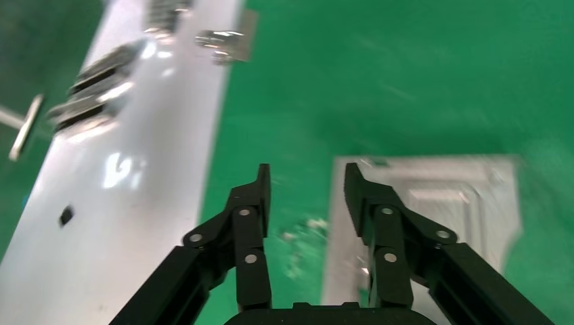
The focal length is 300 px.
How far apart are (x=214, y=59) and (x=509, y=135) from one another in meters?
0.412

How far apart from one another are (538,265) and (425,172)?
8.1cm

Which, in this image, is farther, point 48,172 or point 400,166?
point 48,172

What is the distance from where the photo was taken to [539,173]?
7.21 inches

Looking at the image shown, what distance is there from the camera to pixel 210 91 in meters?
0.443

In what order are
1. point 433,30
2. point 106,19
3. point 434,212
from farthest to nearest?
point 106,19 > point 433,30 > point 434,212

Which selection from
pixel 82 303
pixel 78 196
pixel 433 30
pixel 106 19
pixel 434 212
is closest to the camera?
pixel 434 212

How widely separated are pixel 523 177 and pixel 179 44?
1.728 feet

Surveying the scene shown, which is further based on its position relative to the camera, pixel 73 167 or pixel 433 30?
pixel 73 167

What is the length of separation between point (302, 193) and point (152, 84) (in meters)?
0.389

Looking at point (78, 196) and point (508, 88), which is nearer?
point (508, 88)

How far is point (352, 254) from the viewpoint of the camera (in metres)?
0.205

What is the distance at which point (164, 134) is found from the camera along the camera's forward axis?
433 millimetres

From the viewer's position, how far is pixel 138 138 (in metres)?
0.446

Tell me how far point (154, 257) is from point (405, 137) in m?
0.307

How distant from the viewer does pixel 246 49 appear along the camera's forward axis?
31.6 centimetres

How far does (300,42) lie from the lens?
0.292 m

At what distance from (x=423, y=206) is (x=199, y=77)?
389 millimetres

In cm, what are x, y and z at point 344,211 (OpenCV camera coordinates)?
(4.2, 3.4, 21.8)

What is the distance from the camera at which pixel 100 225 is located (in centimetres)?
39.7

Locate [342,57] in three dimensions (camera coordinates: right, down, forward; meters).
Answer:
(0.050, -0.098, 0.267)

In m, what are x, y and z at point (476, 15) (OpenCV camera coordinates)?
(0.153, -0.122, 0.236)

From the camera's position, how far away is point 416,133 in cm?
22.0
